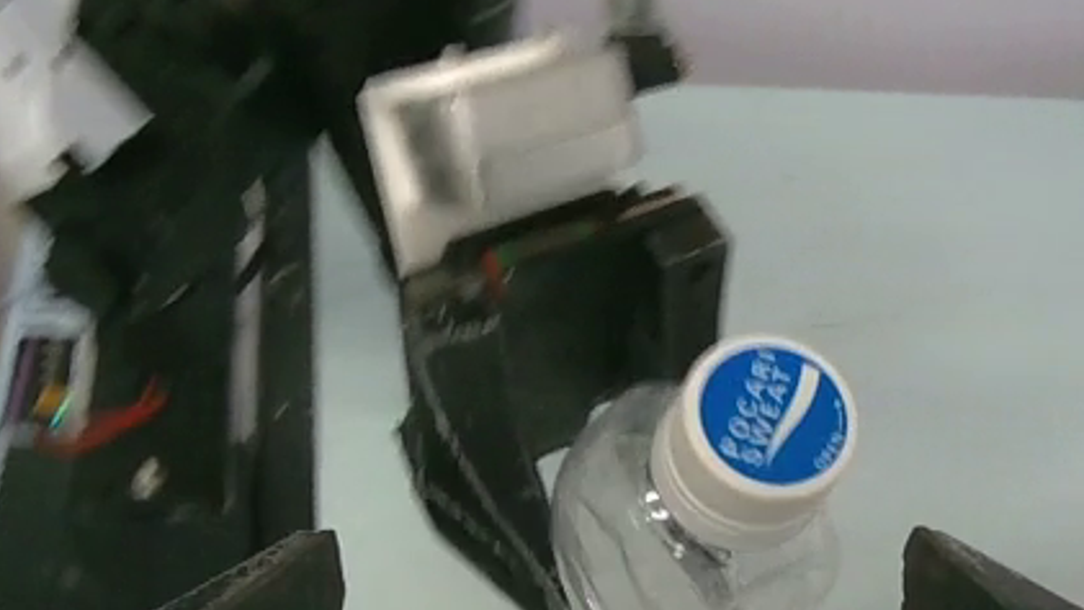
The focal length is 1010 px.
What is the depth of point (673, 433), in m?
0.164
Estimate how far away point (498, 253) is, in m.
0.250
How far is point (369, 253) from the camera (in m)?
0.623
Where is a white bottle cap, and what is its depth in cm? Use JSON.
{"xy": [755, 441], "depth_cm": 16.0}
